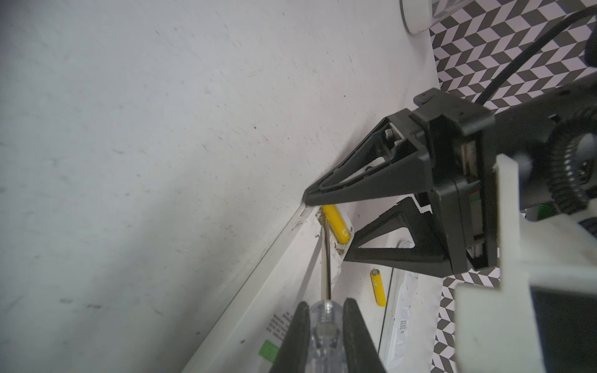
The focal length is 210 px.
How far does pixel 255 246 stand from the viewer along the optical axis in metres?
0.12

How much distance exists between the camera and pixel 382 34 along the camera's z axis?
243 mm

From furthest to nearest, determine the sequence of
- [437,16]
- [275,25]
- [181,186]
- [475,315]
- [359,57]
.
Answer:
[437,16] > [359,57] > [275,25] > [181,186] > [475,315]

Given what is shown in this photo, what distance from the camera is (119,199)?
74 millimetres

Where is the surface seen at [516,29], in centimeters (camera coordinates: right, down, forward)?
(35.6, -28.8, 37.9)

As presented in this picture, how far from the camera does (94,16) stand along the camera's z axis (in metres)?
0.07

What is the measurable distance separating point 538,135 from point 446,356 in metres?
0.56

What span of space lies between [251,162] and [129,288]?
0.07 meters

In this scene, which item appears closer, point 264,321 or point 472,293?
point 472,293

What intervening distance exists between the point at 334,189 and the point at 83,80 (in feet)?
0.35

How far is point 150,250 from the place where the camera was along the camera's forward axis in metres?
0.08

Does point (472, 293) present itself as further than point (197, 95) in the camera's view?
No

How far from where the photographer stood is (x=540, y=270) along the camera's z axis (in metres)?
0.06

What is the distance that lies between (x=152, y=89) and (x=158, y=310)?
3.22 inches

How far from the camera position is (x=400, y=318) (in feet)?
0.83

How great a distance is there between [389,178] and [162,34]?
11.3 cm

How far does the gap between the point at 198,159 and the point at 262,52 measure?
0.229 ft

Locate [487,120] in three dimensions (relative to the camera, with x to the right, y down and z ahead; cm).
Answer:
(6.5, -2.8, 8.1)

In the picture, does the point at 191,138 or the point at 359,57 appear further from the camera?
the point at 359,57

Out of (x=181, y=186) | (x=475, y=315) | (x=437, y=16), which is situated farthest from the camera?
(x=437, y=16)

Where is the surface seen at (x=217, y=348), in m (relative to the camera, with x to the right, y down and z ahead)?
(-0.043, 0.060, 0.087)

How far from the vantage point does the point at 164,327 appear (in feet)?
0.28

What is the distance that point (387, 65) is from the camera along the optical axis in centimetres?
25.5
